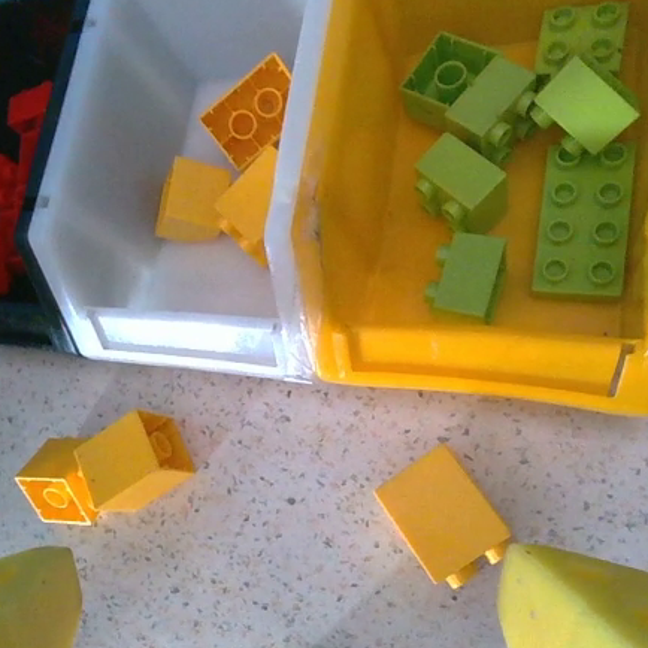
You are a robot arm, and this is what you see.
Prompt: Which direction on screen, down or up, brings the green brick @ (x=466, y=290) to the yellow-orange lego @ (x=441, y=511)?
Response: down

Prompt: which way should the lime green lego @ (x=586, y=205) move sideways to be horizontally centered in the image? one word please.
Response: left

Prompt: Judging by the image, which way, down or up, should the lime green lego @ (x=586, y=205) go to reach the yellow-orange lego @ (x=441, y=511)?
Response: down

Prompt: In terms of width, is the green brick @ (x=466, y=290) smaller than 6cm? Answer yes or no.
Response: yes

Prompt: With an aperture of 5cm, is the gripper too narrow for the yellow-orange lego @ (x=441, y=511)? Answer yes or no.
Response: no

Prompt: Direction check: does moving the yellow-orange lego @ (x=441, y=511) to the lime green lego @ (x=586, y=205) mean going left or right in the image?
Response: right

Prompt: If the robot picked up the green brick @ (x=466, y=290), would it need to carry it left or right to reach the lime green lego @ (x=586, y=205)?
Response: right

